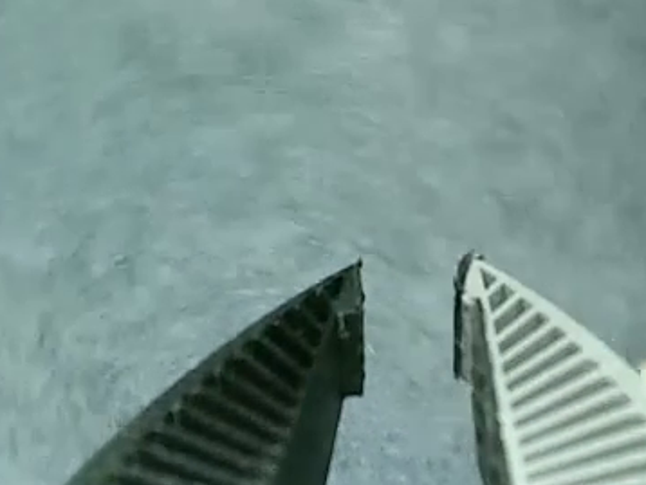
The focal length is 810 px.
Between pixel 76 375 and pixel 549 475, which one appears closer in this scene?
pixel 549 475

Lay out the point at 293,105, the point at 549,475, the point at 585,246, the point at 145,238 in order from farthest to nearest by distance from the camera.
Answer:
the point at 145,238, the point at 293,105, the point at 585,246, the point at 549,475

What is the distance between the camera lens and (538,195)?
222mm

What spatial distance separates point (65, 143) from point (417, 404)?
0.462 ft

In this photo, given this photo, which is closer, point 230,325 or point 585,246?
point 585,246

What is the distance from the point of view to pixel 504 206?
0.226 metres

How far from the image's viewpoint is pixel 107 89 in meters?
0.267

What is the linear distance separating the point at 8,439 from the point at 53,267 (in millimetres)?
64

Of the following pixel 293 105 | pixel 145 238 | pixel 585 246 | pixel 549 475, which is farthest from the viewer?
pixel 145 238

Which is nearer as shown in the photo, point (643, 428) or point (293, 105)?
point (643, 428)

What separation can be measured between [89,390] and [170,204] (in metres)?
0.070

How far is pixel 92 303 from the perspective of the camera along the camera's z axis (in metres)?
0.280

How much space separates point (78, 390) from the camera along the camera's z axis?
28.7 centimetres

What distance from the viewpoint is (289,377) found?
0.108m

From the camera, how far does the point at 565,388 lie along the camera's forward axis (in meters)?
0.098

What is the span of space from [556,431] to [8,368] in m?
0.245

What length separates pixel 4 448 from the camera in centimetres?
30.2

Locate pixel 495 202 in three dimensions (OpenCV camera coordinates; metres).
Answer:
(0.049, -0.011, 0.227)

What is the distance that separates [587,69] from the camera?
0.696 feet

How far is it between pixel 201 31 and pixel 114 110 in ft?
0.129

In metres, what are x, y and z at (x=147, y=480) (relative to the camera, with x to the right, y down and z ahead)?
(-0.018, 0.025, 0.090)

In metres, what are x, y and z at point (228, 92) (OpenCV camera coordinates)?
(-0.029, -0.046, 0.252)
